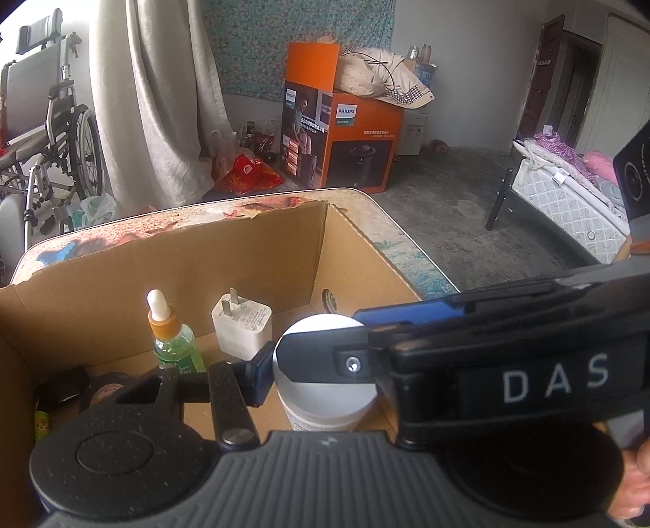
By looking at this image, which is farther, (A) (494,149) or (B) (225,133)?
(A) (494,149)

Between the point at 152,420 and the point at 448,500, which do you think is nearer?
the point at 448,500

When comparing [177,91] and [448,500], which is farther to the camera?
[177,91]

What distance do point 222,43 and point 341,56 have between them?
762 millimetres

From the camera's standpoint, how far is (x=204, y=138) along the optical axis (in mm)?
1170

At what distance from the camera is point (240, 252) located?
0.23 metres

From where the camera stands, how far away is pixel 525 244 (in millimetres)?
1422

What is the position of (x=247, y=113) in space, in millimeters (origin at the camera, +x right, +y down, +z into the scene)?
(-478, -986, 1592)

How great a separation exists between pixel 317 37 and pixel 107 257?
1921 millimetres

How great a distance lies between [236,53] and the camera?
4.283 ft

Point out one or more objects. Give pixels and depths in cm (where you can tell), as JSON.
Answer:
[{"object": "orange carton", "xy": [340, 137], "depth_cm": 120.7}, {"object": "black tape roll", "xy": [105, 389]}, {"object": "white jar", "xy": [325, 389]}, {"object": "white plug charger", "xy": [241, 324], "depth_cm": 22.1}, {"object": "open cardboard box", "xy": [244, 259], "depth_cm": 23.2}, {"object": "green dropper bottle", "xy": [174, 345], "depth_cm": 18.9}]

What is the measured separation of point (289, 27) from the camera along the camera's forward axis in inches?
51.61

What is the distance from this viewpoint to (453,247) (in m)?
1.29

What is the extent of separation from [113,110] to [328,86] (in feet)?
2.76

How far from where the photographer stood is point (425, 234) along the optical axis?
1.33m

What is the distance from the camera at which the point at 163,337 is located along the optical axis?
0.18 m

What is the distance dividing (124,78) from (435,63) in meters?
2.18

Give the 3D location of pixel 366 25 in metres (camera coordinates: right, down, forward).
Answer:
(0.262, -1.650, 1.469)
